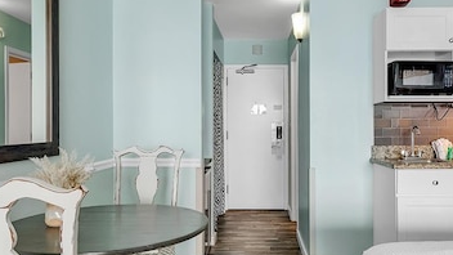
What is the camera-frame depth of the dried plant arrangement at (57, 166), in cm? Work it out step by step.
Edges: (29, 159), (90, 175)
Actual span parallel to the image plane ≈ 27.3 cm
Span in the image = sqrt((90 - 29)^2 + (175 - 159)^2) = 63 px
Focal length ≈ 430 px
Depth = focal length * actual span / span in the image = 430 * 27.3 / 63 = 186.3 cm
